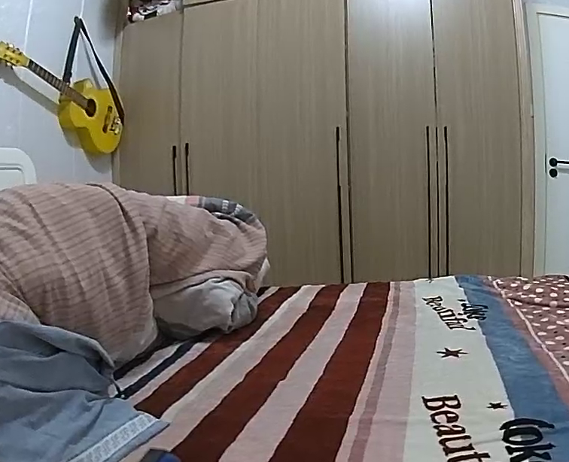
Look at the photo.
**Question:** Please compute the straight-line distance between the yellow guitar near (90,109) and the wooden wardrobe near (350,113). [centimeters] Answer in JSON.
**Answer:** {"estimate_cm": 131}

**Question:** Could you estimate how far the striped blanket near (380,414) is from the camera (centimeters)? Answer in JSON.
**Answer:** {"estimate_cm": 56}

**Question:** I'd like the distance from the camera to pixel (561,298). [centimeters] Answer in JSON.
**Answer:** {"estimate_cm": 102}

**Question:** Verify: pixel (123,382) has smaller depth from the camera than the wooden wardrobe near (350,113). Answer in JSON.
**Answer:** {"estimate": true}

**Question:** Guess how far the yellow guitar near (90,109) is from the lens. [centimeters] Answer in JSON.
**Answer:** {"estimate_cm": 219}

